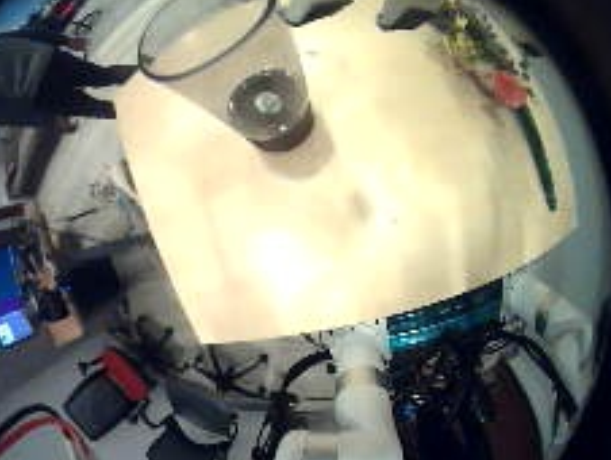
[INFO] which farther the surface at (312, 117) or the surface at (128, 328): the surface at (128, 328)
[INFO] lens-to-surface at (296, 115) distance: 234 mm
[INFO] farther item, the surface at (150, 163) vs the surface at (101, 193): the surface at (101, 193)
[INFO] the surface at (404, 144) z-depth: 327 mm
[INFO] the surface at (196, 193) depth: 368 mm
